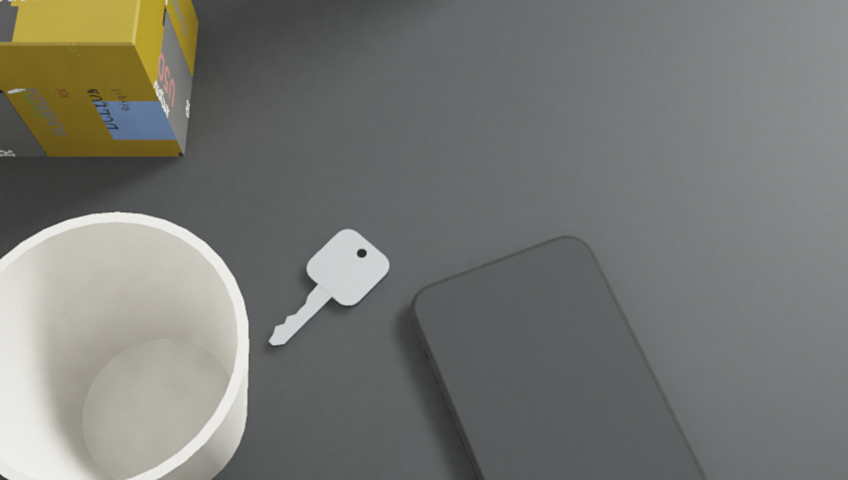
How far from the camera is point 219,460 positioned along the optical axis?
1.124ft

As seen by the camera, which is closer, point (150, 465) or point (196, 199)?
point (150, 465)

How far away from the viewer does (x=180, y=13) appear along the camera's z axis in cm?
40.7

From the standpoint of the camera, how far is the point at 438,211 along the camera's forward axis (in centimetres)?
40.4

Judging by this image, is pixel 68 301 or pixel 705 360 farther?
pixel 705 360

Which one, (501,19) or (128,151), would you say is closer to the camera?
(128,151)

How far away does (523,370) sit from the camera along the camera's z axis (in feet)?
1.21

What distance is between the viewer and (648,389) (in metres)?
0.37

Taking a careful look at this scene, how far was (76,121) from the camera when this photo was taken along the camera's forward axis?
38.8 cm

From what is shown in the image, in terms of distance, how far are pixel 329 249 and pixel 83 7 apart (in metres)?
0.12

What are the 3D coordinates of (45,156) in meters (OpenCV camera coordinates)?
(-0.149, -0.033, 0.414)

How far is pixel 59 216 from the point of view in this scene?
404 mm

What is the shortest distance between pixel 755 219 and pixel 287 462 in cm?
19.7

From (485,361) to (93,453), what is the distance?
139 mm

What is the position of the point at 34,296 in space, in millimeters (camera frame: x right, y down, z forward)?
(-121, 18, 328)

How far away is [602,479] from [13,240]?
234 mm

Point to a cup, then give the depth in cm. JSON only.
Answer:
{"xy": [119, 354], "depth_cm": 37.7}

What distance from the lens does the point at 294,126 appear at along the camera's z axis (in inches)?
16.50
